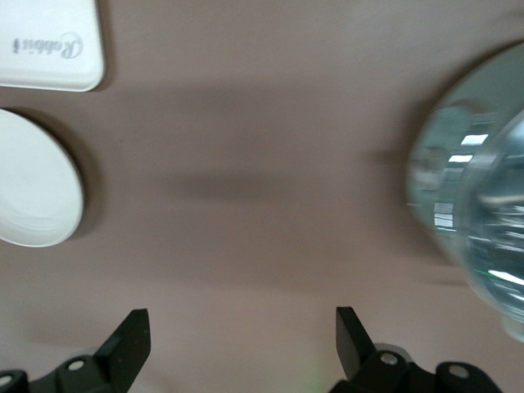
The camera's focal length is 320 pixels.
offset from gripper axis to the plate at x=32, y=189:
Left 31.5 centimetres, up 3.8 centimetres.
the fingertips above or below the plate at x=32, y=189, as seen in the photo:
Below.
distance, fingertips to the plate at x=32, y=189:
43.1 centimetres.
